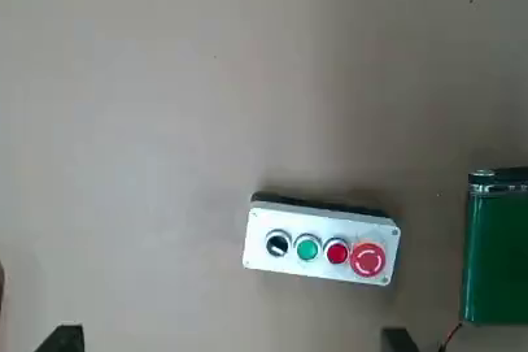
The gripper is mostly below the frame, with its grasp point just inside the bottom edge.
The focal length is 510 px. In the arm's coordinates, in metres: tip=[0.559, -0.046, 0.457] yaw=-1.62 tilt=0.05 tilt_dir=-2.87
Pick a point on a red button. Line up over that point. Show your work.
Red button: at (369, 256)
Going straight down, the gripper lands at: (256, 147)
Error right in the picture ≈ 0.122 m
Error up in the picture ≈ -0.109 m
Picture right, in the arm's axes = (cos(yaw), sin(yaw)) = (cos(-1.62), sin(-1.62)) = (-0.049, -0.999)
Picture up, in the arm's axes = (-sin(yaw), cos(yaw)) = (0.999, -0.049)
Move = error right * picture right + error up * picture up = 0.122 * (-0.049, -0.999) + (-0.109) * (0.999, -0.049) = (-0.115, -0.117) m
New position = tip + move = (0.559, -0.046) + (-0.115, -0.117) = (0.444, -0.163) m
Distance to move = sqrt((-0.115)^2 + (-0.117)^2) = 0.164 m
Lined up before the move (within 0.02 m)? 0.164 >= 0.02, so no
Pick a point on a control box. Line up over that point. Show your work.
Control box: at (314, 239)
Going straight down, the gripper lands at: (256, 147)
Error right in the picture ≈ 0.065 m
Error up in the picture ≈ -0.094 m
Picture right, in the arm's axes = (cos(yaw), sin(yaw)) = (cos(-1.62), sin(-1.62)) = (-0.049, -0.999)
Picture up, in the arm's axes = (-sin(yaw), cos(yaw)) = (0.999, -0.049)
Move = error right * picture right + error up * picture up = 0.065 * (-0.049, -0.999) + (-0.094) * (0.999, -0.049) = (-0.097, -0.060) m
New position = tip + move = (0.559, -0.046) + (-0.097, -0.060) = (0.462, -0.106) m
Distance to move = sqrt((-0.097)^2 + (-0.060)^2) = 0.114 m
Lined up before the move (within 0.02 m)? 0.114 >= 0.02, so no
